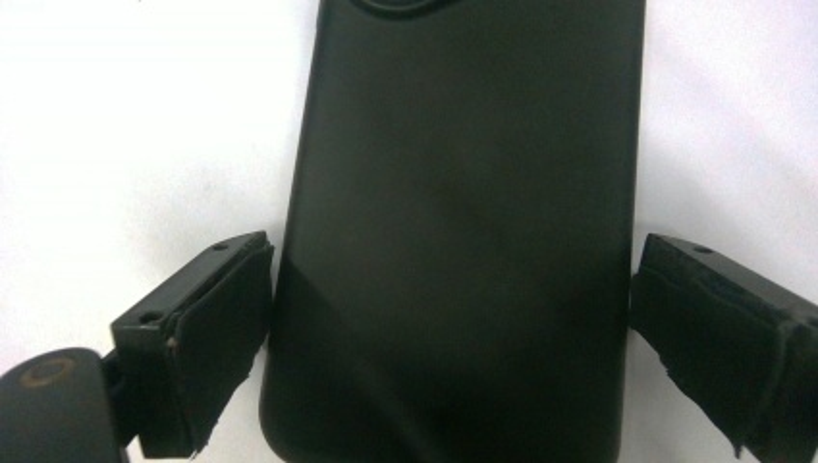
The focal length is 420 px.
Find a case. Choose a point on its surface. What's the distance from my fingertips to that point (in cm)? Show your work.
Where the fingertips would meet: at (441, 255), depth: about 11.2 cm
Case: at (463, 232), depth: about 8.4 cm
Ahead = object depth - fingertip depth = 8.4 - 11.2 = -2.8 cm
Right of the fingertips: about 0.2 cm
Down from the fingertips: about -0.6 cm
Straight-line distance = sqrt(ahead^2 + right^2 + down^2) = sqrt((-2.8)^2 + 0.2^2 + (-0.6)^2) = 2.9 cm
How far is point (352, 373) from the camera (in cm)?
8.3
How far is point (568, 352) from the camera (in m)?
0.081
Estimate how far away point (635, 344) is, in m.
0.094
